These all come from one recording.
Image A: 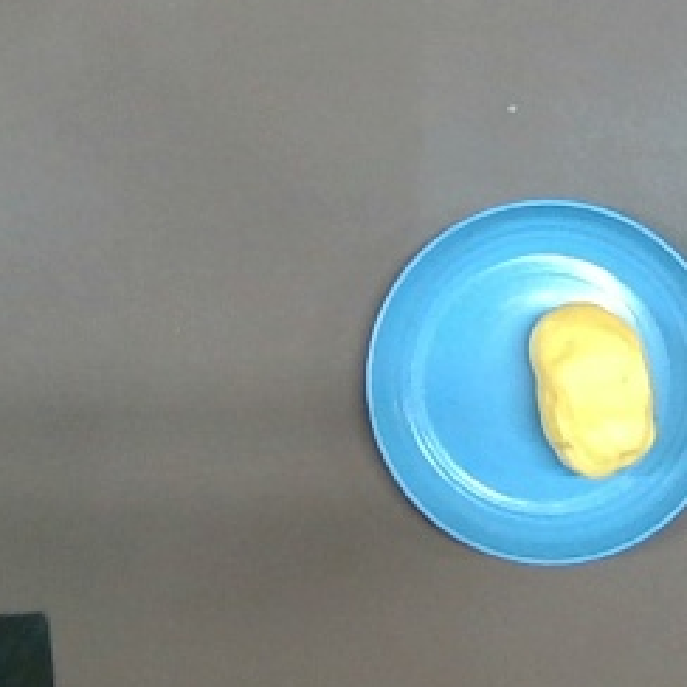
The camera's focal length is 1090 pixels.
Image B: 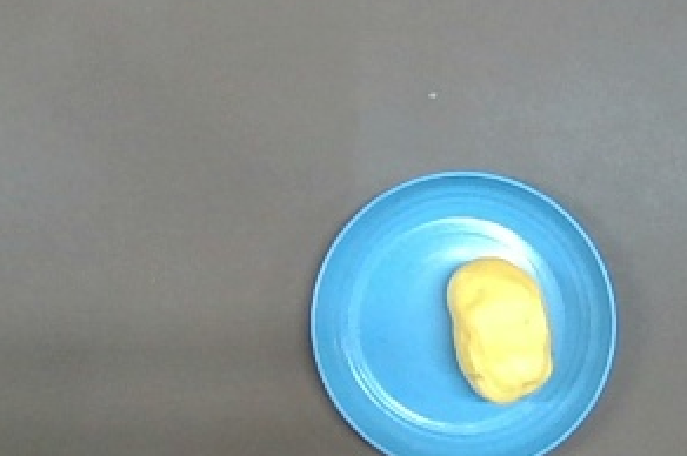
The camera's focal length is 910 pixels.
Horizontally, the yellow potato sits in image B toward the right.
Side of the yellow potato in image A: right.
